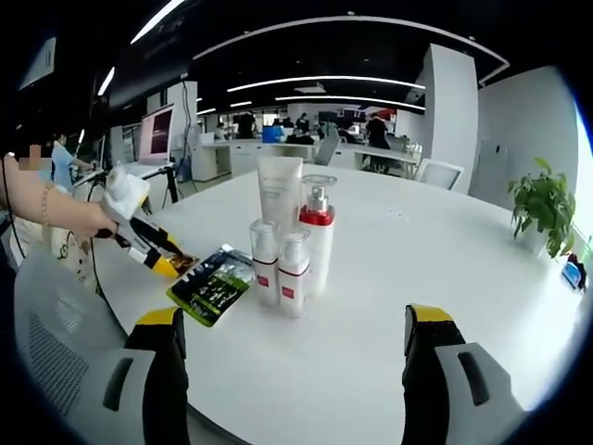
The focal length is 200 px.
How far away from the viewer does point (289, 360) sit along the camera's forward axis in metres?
0.181

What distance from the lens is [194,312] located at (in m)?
0.230

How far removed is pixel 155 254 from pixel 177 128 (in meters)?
4.438

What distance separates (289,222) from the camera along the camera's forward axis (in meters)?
0.240

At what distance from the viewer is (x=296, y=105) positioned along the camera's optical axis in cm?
518.1

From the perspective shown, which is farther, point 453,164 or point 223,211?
point 453,164

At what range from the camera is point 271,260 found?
21.3cm

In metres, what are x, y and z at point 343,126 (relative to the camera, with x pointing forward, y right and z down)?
(4.592, 1.303, -2.531)

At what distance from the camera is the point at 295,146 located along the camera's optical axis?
2.506m

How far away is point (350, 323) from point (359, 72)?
5.378 meters

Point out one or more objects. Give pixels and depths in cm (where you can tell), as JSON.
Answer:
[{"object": "white tube", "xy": [279, 197], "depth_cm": 23.4}, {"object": "red collar", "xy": [317, 216], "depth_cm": 21.4}, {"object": "potted plant", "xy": [541, 213]}]

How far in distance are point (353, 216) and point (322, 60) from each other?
179.21 inches

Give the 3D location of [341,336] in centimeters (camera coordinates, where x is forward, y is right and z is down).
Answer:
(20.8, 5.9, 14.0)

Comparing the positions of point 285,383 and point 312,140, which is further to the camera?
point 312,140

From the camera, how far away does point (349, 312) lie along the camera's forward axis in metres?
0.241

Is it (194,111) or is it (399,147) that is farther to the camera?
(194,111)

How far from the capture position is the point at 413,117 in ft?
14.101

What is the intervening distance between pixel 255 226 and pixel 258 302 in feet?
0.392
